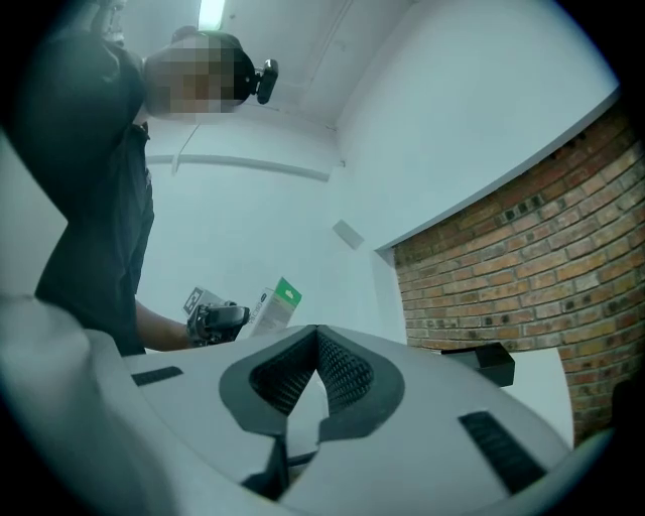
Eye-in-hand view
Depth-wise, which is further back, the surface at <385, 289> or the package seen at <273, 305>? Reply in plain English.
Given the surface at <385, 289> and the package seen at <273, 305>, the farther one from the lens is the surface at <385, 289>.
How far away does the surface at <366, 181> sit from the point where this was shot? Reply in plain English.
The range from the camera to the surface at <366, 181> is 109.8 cm.
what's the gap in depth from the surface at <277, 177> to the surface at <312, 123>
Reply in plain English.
Relative to the camera, the surface at <312, 123> is deeper than the surface at <277, 177> by 40.0 cm.
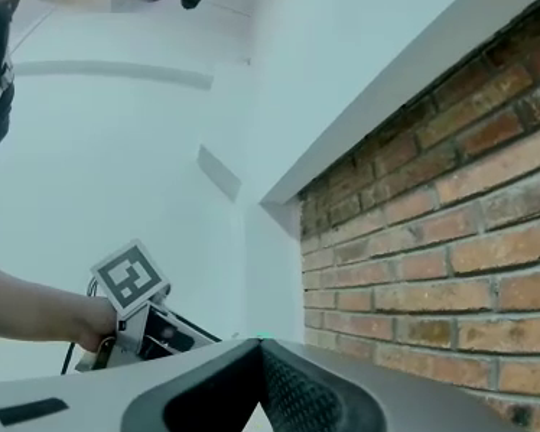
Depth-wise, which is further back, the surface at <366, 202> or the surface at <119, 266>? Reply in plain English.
Given the surface at <366, 202> and the surface at <119, 266>, the farther one from the lens is the surface at <366, 202>.
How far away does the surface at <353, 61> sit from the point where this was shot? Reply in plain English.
The range from the camera to the surface at <353, 61> is 35.8 cm.
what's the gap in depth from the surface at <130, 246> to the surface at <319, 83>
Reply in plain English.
Relative to the camera, the surface at <319, 83> is deeper than the surface at <130, 246> by 24.7 cm.
